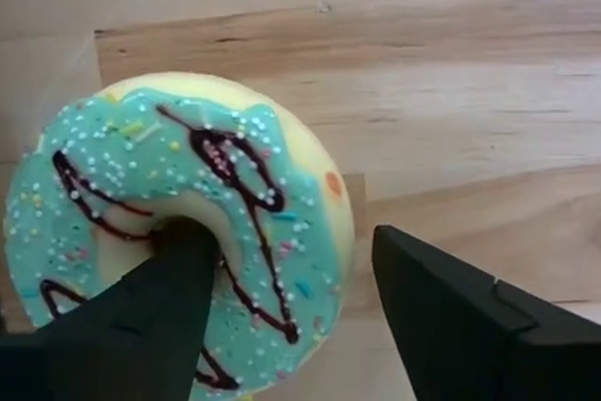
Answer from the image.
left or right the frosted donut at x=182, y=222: Left
